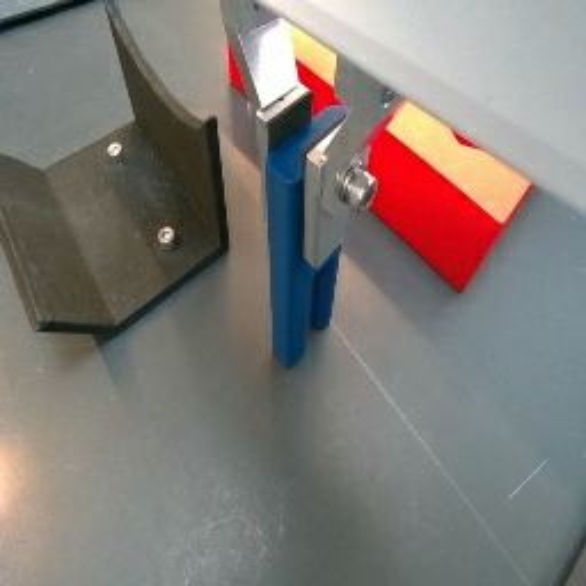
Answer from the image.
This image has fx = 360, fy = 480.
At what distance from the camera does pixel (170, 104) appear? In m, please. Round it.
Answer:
0.20
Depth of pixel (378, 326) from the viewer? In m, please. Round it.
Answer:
0.21
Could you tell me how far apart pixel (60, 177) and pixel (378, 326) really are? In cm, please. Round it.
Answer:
23
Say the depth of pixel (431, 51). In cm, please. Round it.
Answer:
7
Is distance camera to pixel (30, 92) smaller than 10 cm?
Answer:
No.
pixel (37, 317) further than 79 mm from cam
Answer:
Yes.
